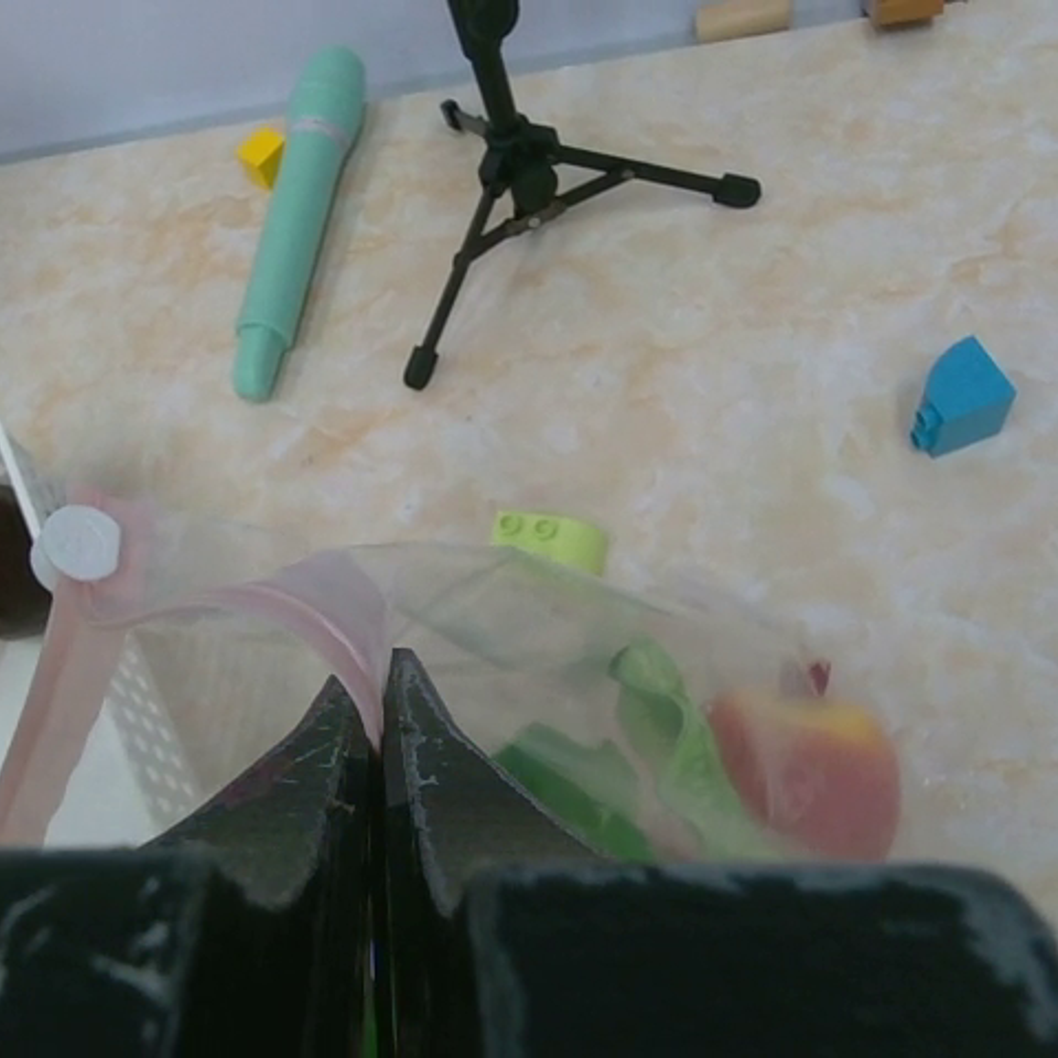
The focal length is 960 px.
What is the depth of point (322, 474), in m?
0.49
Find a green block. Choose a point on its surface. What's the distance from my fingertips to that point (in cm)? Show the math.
Where the fingertips would meet: pixel (380, 667), depth: about 14.9 cm
Green block: pixel (558, 538), depth: about 41.7 cm
Ahead = object depth - fingertip depth = 41.7 - 14.9 = 26.8 cm
Right of the fingertips: about 7.1 cm
Down from the fingertips: about -1.9 cm
Total distance = sqrt(ahead^2 + right^2 + down^2) = sqrt(26.8^2 + 7.1^2 + (-1.9)^2) = 27.8 cm
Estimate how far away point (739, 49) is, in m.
0.53
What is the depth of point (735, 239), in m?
0.48
